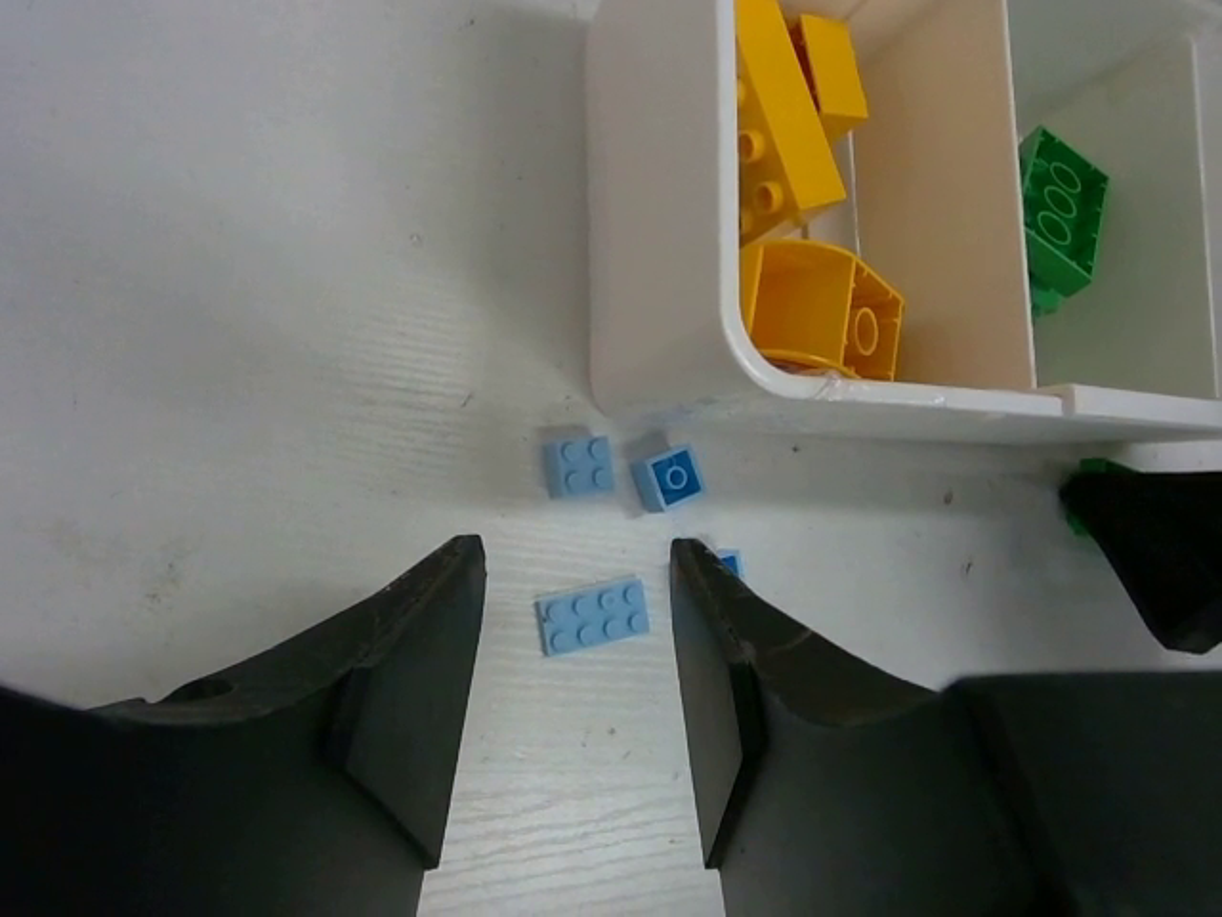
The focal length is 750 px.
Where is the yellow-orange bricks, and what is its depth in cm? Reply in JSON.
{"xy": [791, 134], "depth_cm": 21.3}
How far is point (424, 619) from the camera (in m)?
0.101
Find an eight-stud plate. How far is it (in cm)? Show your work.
Position in the image: (592, 614)
Edges: (542, 628), (646, 604)
Size in the image = sqrt((646 - 542)^2 + (628 - 604)^2) = 107 px
Physical size: about 3.2 cm
Depth = focal length * physical size / size in the image = 750 * 3.2 / 107 = 22.4 cm
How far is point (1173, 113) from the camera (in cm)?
24.3
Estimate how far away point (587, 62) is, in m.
0.226
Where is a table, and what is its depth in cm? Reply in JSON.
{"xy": [230, 344], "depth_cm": 18.0}
